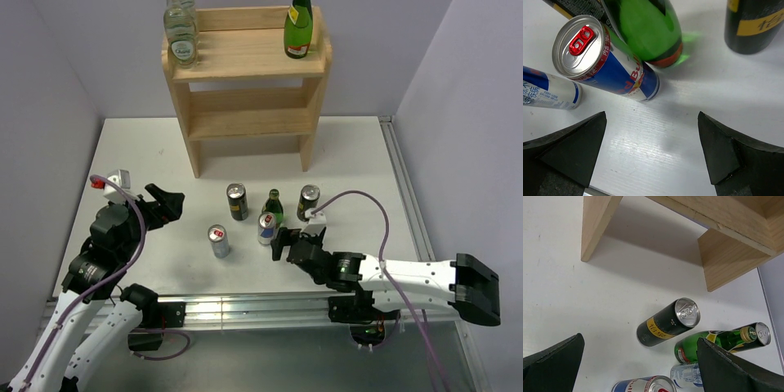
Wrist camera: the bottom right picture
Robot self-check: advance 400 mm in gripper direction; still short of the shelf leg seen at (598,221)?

Nope

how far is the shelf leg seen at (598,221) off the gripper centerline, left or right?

About 7.9 cm left, I think.

